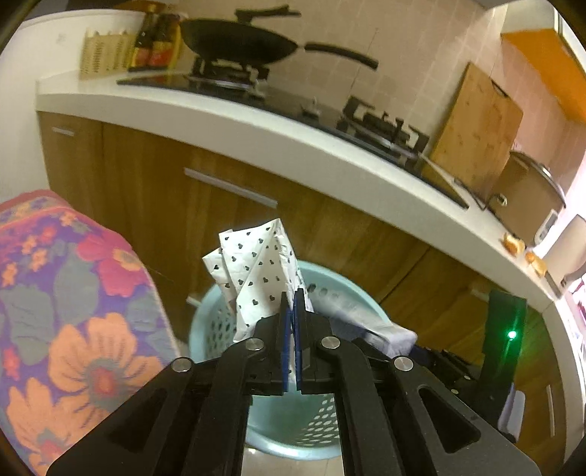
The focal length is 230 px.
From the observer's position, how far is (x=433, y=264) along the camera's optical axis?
12.61 inches

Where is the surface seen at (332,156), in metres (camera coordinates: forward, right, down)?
(0.245, 0.044, -0.091)

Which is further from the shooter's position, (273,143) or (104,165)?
(104,165)

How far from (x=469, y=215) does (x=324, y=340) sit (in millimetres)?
381

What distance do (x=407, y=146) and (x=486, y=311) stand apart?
43.8 cm

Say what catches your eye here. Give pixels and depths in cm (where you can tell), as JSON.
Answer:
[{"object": "cutting board", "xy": [475, 130], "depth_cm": 57.3}, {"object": "pale blue perforated bin", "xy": [294, 424], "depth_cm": 32.3}, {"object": "wok", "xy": [237, 43], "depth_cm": 36.1}, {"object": "floral cloth", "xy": [68, 311]}, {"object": "white counter", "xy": [256, 130], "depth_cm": 24.4}]

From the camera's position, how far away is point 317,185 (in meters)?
0.270

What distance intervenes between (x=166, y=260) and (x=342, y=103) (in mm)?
731

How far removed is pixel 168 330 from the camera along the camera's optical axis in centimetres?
16.3

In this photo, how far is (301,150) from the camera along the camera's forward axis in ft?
0.815

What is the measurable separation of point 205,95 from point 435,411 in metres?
0.430

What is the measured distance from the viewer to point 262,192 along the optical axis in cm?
31.0

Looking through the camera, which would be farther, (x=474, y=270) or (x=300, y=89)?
(x=300, y=89)

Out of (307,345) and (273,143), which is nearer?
(307,345)

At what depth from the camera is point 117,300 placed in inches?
5.85

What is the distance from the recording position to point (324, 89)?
687 mm

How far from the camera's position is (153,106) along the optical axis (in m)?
0.240

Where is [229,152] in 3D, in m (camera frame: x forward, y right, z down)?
(0.267, -0.078, -0.107)
